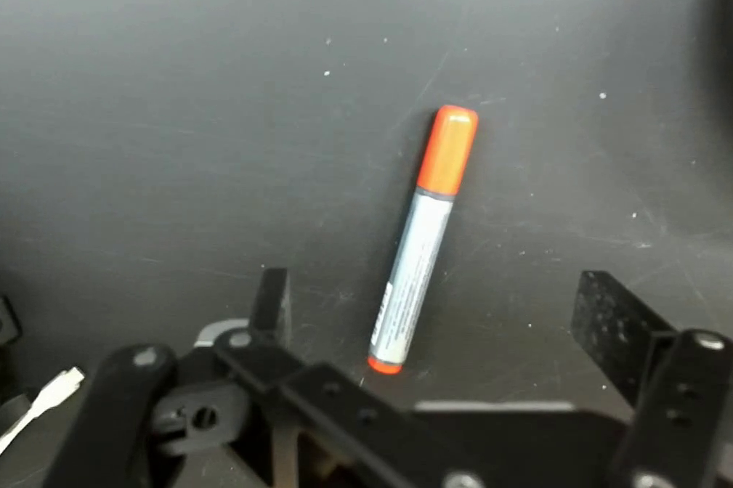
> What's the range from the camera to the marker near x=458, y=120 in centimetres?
22.4 cm.
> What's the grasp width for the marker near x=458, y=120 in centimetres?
1.7 cm.
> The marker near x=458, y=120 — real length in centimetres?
13.0 cm.
